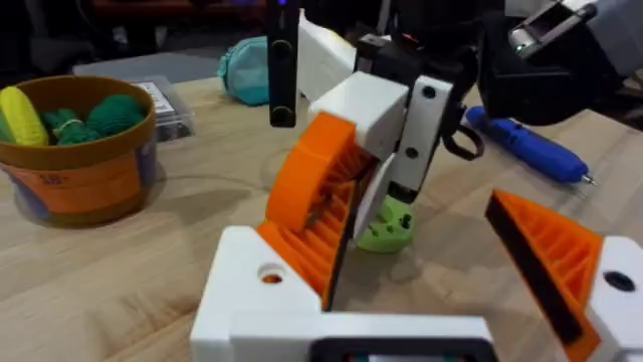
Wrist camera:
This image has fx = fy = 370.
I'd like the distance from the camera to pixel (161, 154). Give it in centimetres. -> 44.2 centimetres
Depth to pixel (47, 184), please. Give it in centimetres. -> 29.0 centimetres
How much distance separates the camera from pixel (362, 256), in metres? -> 0.359 metres
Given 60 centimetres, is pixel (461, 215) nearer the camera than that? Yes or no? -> yes
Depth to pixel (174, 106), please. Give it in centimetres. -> 46.2 centimetres
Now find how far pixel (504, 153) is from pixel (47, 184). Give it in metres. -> 0.576 metres
